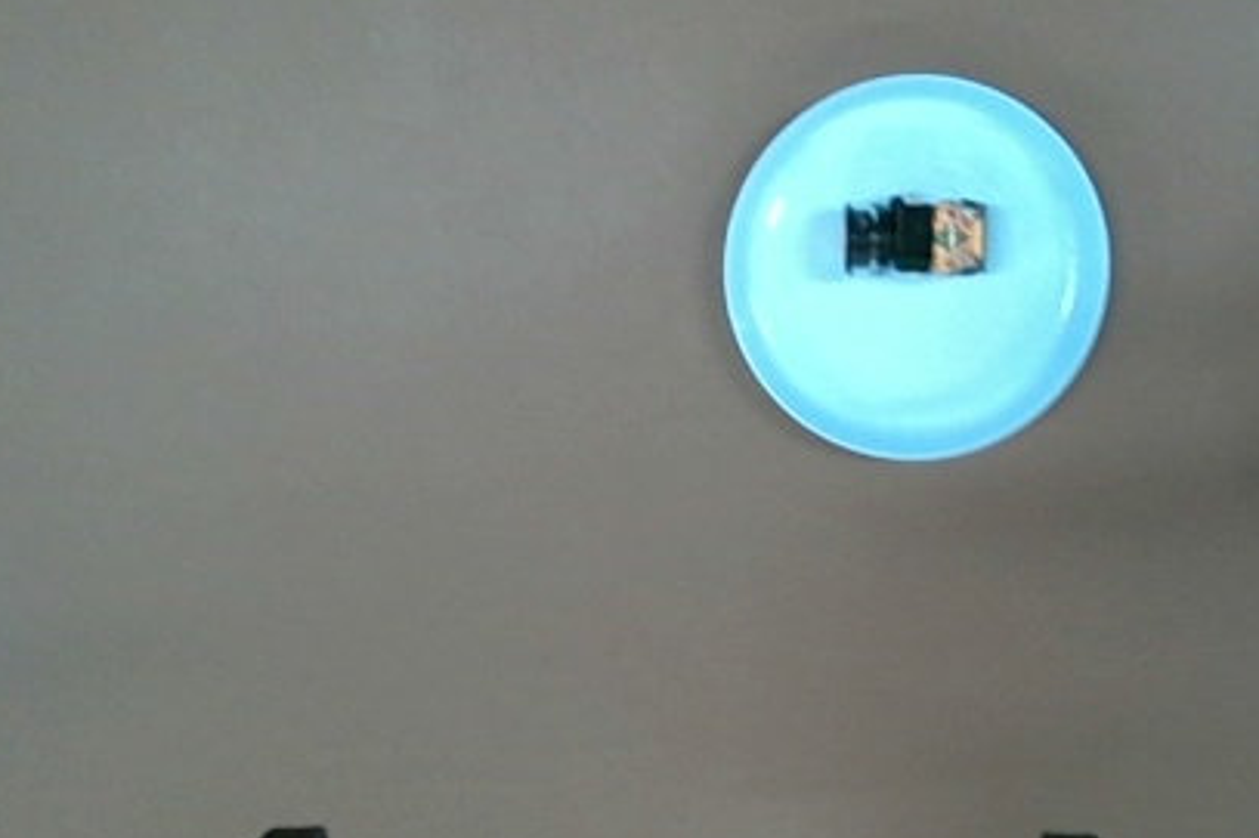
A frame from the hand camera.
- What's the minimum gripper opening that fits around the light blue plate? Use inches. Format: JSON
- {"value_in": 7.4}
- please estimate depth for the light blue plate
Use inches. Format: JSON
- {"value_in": 23.8}
